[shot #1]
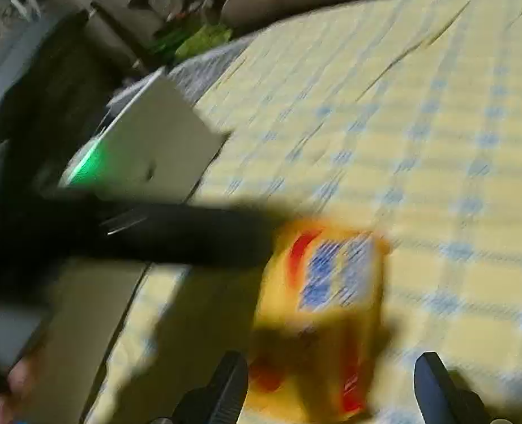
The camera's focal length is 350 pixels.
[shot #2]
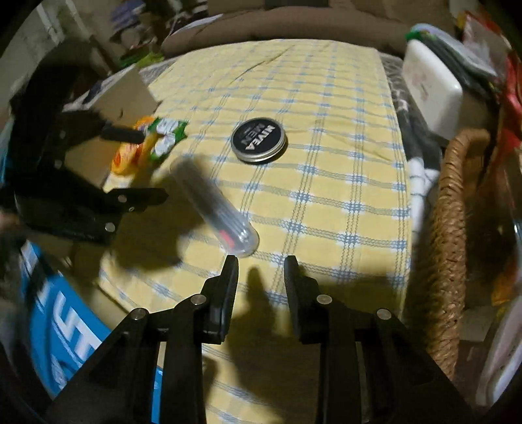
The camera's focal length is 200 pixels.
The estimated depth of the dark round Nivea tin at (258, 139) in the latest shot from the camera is 0.204 m.
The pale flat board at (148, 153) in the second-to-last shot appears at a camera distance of 0.290 m.
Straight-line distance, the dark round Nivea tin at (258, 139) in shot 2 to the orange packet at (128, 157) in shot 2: 0.176 m.
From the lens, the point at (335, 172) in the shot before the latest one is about 0.233 m away.
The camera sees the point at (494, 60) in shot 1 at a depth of 0.219 m.
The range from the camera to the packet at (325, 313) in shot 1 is 0.150 m.
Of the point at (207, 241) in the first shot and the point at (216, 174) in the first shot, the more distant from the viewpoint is the point at (216, 174) in the first shot.
